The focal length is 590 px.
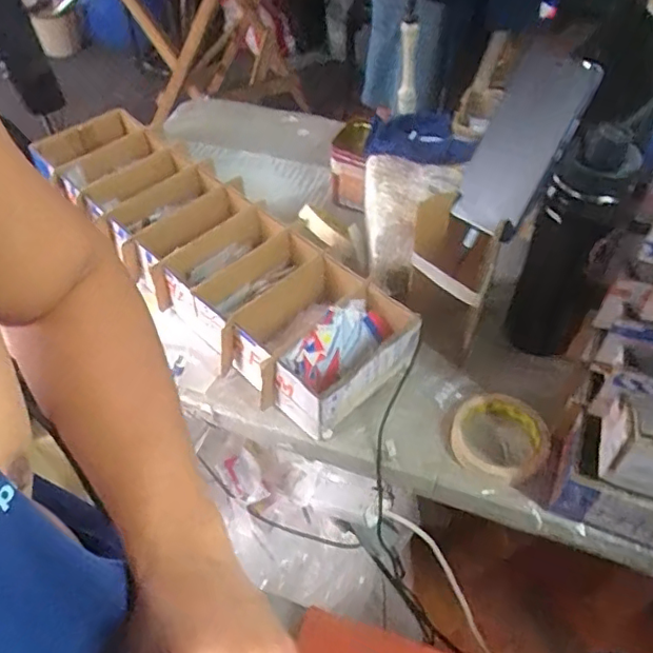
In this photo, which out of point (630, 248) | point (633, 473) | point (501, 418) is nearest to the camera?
point (633, 473)

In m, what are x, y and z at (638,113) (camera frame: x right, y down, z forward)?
(0.322, -0.220, 0.610)

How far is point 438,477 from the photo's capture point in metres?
0.61

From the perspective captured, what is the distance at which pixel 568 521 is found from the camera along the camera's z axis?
1.874ft

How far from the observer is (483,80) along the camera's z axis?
4.342 ft

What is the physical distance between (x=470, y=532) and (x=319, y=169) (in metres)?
0.94

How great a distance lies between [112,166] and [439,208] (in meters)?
0.59

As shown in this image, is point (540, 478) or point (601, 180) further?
point (540, 478)

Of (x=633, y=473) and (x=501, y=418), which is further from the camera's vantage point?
(x=501, y=418)

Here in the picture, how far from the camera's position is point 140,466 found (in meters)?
0.35

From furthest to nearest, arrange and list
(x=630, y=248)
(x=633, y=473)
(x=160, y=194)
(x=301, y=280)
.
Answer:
(x=160, y=194) > (x=301, y=280) > (x=630, y=248) > (x=633, y=473)

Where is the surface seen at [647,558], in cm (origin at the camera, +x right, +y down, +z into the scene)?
(30.1, 21.8, 55.8)

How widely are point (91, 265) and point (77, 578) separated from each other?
0.608ft

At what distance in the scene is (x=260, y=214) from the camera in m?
0.78

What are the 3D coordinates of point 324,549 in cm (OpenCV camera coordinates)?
(-0.2, 31.8, 85.1)

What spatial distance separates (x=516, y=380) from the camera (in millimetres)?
722

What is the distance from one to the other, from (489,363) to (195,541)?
1.625ft

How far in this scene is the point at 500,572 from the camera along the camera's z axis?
1.40 meters

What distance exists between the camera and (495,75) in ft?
3.95

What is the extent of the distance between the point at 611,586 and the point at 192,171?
1184mm

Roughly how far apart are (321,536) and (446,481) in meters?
0.32

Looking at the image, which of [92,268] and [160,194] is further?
[160,194]

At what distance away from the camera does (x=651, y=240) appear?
544 mm
